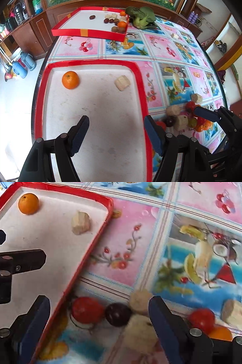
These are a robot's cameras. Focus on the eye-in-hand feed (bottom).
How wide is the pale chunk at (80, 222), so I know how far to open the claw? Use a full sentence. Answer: The real-world width of the pale chunk at (80, 222) is close to 0.027 m.
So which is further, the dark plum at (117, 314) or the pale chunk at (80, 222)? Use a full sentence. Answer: In terms of distance to the camera, between the dark plum at (117, 314) and the pale chunk at (80, 222) the larger belongs to the pale chunk.
